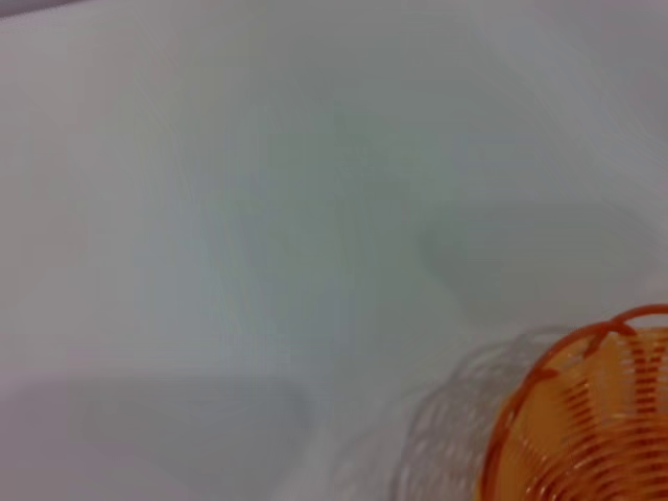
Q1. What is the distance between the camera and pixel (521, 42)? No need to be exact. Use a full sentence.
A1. As far as I can tell, pixel (521, 42) is 0.35m from the camera.

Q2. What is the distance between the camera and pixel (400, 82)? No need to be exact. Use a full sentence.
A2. As far as I can tell, pixel (400, 82) is 0.32m from the camera.

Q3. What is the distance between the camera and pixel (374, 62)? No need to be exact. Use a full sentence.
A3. As far as I can tell, pixel (374, 62) is 0.32m from the camera.

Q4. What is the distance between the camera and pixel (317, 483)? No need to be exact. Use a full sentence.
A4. As far as I can tell, pixel (317, 483) is 0.22m from the camera.

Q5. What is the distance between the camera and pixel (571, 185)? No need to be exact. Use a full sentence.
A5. As far as I can tell, pixel (571, 185) is 0.31m from the camera.

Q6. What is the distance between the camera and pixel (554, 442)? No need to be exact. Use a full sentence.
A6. As far as I can tell, pixel (554, 442) is 0.24m from the camera.

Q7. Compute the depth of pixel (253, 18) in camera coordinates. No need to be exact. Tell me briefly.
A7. Pixel (253, 18) is at a depth of 0.33m.

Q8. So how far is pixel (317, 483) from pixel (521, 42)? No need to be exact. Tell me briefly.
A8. From pixel (317, 483) to pixel (521, 42) it is 0.26m.

